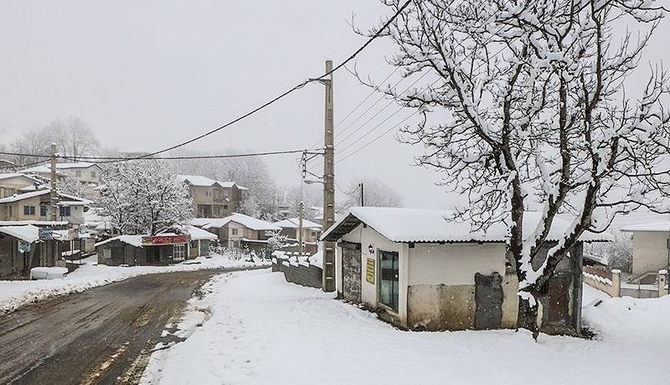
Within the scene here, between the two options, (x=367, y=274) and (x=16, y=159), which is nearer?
(x=367, y=274)

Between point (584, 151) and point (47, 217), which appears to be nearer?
point (584, 151)

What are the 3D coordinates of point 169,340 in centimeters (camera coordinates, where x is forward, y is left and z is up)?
(1105, 424, -379)

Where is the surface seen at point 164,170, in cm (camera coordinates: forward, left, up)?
(4150, 1639, 213)

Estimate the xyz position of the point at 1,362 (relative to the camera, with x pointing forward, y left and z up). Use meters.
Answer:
(9.24, 7.15, -3.65)

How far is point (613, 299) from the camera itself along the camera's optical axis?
57.5ft

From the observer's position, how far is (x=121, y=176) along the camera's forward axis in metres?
39.2

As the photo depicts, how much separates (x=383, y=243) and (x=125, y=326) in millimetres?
8114

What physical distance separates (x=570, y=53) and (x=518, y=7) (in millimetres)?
1403

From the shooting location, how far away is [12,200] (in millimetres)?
34531

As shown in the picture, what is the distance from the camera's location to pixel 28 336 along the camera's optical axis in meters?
11.5

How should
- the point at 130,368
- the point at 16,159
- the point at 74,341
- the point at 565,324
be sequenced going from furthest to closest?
the point at 16,159, the point at 565,324, the point at 74,341, the point at 130,368

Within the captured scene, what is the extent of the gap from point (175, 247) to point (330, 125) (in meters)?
27.5

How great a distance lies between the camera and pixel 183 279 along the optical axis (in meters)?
25.8

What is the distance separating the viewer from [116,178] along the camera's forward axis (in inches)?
1577

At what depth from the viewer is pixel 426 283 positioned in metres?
12.5

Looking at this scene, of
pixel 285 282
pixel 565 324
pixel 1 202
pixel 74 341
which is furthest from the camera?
pixel 1 202

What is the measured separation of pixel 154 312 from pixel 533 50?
13.9 metres

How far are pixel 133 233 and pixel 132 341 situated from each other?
32.5m

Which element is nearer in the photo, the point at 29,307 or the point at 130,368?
the point at 130,368

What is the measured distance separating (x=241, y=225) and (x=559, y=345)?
49724 mm

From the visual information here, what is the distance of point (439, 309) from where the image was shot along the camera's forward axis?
494 inches

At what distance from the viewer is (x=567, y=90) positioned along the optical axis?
9.86 meters
